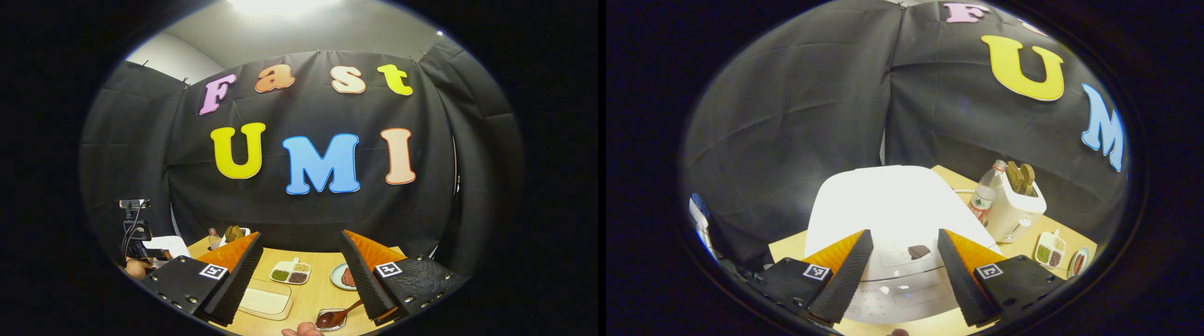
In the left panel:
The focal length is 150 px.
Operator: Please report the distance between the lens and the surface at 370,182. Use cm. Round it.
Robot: Maybe 63 centimetres.
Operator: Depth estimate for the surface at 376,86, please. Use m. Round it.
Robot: I'd say 0.61 metres.
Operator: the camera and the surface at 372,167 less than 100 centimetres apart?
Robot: yes
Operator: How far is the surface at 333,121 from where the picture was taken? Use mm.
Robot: The depth is 651 millimetres.
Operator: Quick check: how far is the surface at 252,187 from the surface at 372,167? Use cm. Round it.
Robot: 59 centimetres
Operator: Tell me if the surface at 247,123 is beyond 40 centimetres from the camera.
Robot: yes
